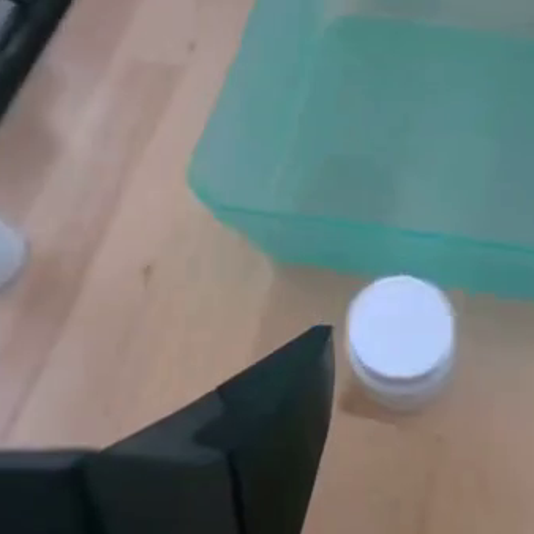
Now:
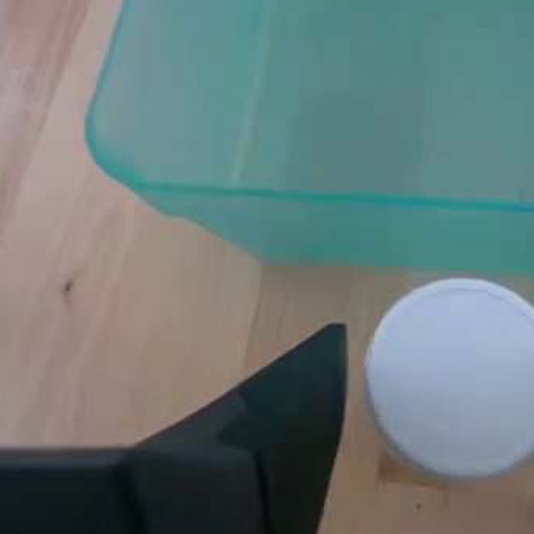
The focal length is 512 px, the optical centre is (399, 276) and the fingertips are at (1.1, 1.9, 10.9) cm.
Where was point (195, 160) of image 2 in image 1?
[246, 190]
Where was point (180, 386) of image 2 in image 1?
[211, 353]
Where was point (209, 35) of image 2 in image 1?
[264, 113]
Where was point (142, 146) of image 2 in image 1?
[218, 181]
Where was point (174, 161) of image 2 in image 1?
[234, 191]
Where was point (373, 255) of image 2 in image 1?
[353, 263]
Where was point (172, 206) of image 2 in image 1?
[231, 221]
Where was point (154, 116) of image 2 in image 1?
[227, 163]
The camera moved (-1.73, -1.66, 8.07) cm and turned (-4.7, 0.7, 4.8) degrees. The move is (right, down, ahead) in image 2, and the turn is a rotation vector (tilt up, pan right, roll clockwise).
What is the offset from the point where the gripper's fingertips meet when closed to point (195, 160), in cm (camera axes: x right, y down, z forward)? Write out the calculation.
Match in image 1: (246, 190)
Lens distortion: small
Without the rotation = (246, 190) rotated by (4.7, -0.7, -4.8) degrees = (228, 159)
Disparity in x = 228 - 195 = 33 px
Pixels from centre = 228 - 399 = -171 px
Depth = (focal length × move right - pixels from centre × move ahead) / disparity = (512 × (-1.73) - (-171) × 8.07) / 33 = (-885.76 - (-1379.97)) / 33 = 494.21 / 33 = 15.0 cm
Right of the camera = (x - centre x) × depth / focal length = (195 - 399) × 15.0 / 512 = -6.0 cm
Down from the camera = (y - centre y) × depth / focal length = (160 - 276) × 15.0 / 512 = -3.4 cm
Offset = (right, down, depth) - fingertips = (-6.0, -3.4, 15.0) - (1.1, 1.9, 10.9) = (-7.1, -5.3, 4.1) cm
Between the fingers? no
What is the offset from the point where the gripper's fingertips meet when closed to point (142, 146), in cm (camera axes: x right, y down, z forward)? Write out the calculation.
Match in image 1: (218, 181)
Lens distortion: small
Without the rotation = (218, 181) rotated by (4.7, -0.7, -4.8) degrees = (198, 153)
Disparity in x = 198 - 142 = 56 px
Pixels from centre = 198 - 399 = -201 px
Depth = (focal length × move right - pixels from centre × move ahead) / disparity = (512 × (-1.73) - (-201) × 8.07) / 56 = (-885.76 - (-1622.07)) / 56 = 736.31 / 56 = 13.1 cm
Right of the camera = (x - centre x) × depth / focal length = (142 - 399) × 13.1 / 512 = -6.6 cm
Down from the camera = (y - centre y) × depth / focal length = (146 - 276) × 13.1 / 512 = -3.3 cm
Offset = (right, down, depth) - fingertips = (-6.6, -3.3, 13.1) - (1.1, 1.9, 10.9) = (-7.7, -5.2, 2.2) cm
Between the fingers? no
